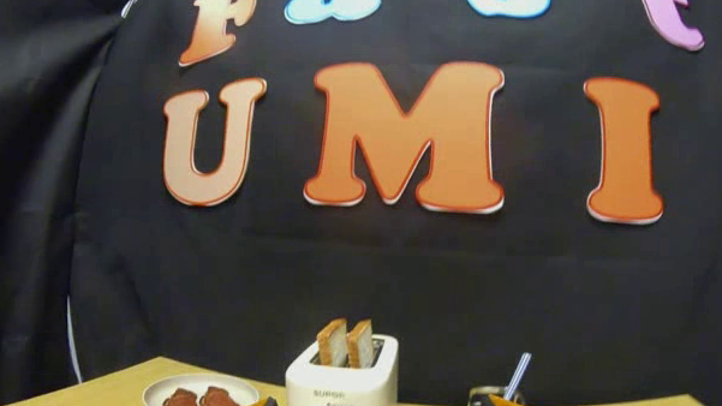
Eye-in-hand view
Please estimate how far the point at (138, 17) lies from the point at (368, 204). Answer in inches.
About 44.1 in
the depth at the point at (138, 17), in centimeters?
About 102.3 cm
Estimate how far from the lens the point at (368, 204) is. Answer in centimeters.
About 64.5 cm
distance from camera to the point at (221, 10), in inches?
About 34.9 in
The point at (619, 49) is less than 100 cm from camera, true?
Yep
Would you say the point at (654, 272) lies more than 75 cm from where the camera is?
Nope
